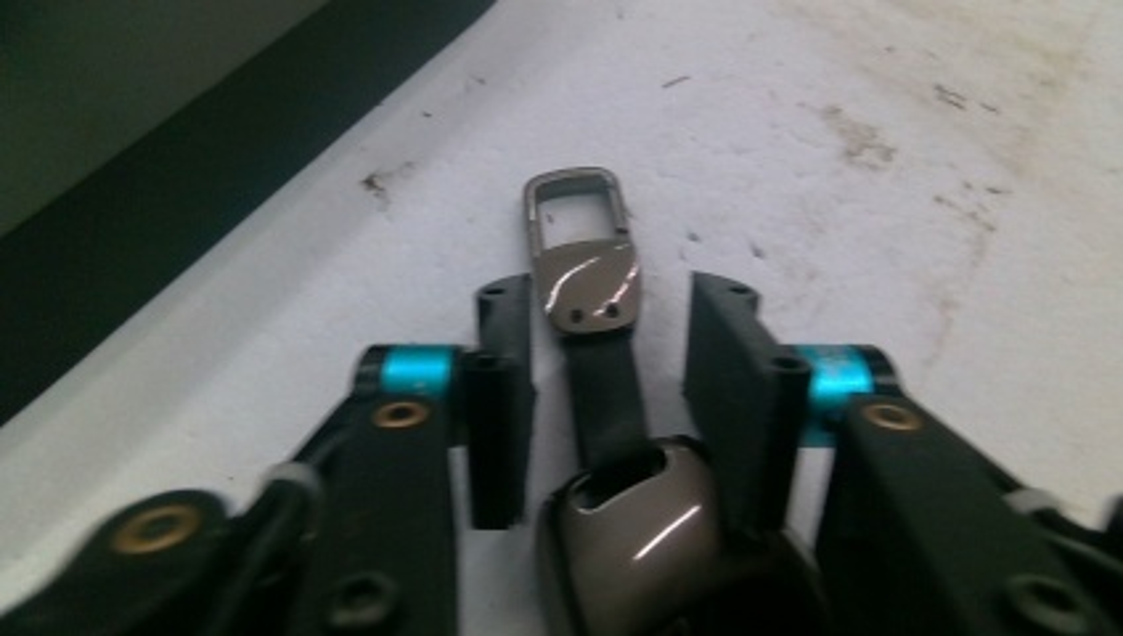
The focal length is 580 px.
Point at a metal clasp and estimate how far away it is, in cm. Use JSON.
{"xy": [586, 271], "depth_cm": 10.4}
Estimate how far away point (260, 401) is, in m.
0.11
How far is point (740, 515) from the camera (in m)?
0.08
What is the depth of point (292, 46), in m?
0.12
